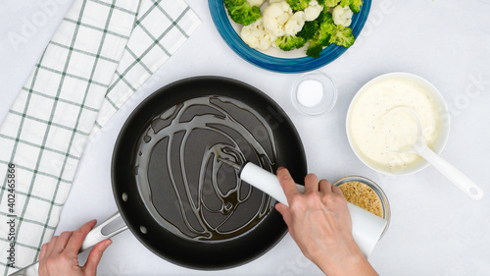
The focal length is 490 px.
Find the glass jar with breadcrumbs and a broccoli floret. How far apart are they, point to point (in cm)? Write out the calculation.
Glass jar with breadcrumbs: at (366, 196), depth ≈ 76.9 cm
Broccoli floret: at (321, 36), depth ≈ 73.1 cm
Difference in the image plane ≈ 25.4 cm
Depth difference = 76.9 - 73.1 = 3.8 cm
Straight-line distance = √(difference in the image plane² + depth difference²) = √(25.4² + 3.8²) = 25.7 cm
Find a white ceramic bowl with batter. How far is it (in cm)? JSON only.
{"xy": [383, 104], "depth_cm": 75.7}
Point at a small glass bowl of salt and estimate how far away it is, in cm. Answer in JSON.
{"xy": [314, 93], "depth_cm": 77.1}
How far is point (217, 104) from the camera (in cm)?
77.3
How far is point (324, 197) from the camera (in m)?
0.675
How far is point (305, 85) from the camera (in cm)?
77.1
